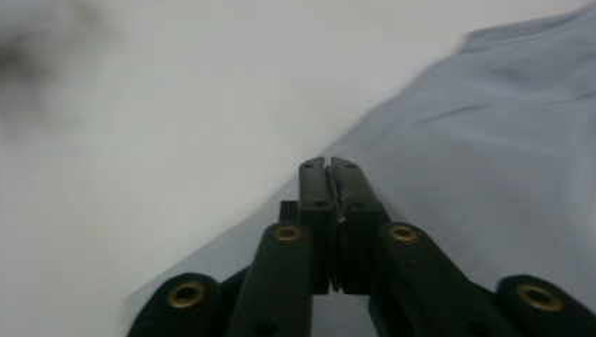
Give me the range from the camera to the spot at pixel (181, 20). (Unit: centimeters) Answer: 29.4 centimeters
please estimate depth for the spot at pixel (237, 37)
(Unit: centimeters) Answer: 27.4 centimeters
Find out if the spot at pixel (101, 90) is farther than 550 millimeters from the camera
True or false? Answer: false
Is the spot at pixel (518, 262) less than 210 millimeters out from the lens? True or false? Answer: true
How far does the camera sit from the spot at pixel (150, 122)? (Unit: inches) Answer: 9.3 inches
